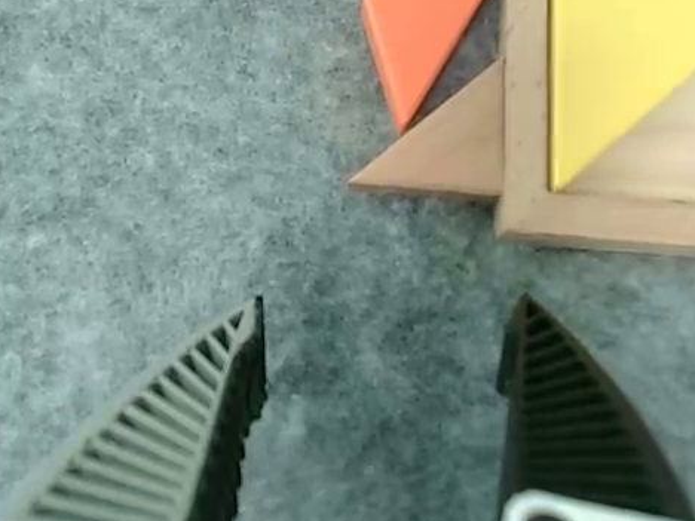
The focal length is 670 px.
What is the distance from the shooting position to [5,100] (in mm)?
143

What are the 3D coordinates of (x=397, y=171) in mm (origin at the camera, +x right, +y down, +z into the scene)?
(10, -18, 137)

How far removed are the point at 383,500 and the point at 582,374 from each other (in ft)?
0.162

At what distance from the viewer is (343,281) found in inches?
5.46

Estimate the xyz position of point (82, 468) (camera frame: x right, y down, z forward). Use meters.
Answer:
(-0.033, 0.026, 0.085)

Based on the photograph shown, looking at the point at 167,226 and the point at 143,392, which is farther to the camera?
the point at 167,226

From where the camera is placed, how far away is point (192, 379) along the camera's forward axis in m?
0.100

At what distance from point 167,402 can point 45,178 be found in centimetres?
6.9

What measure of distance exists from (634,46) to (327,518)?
0.114 m

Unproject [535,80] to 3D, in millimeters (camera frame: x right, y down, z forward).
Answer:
(39, -38, 141)

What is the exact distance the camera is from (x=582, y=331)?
0.140 m

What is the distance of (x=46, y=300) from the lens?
0.441ft

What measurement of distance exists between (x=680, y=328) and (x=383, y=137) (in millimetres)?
72

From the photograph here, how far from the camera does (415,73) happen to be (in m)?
0.143

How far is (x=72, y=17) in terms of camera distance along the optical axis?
0.148 m

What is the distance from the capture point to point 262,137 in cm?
14.5

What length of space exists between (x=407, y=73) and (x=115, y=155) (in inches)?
2.56

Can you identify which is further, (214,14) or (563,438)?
(214,14)

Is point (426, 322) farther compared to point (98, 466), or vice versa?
point (426, 322)

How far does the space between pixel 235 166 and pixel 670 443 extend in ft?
0.339

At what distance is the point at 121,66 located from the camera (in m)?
0.146
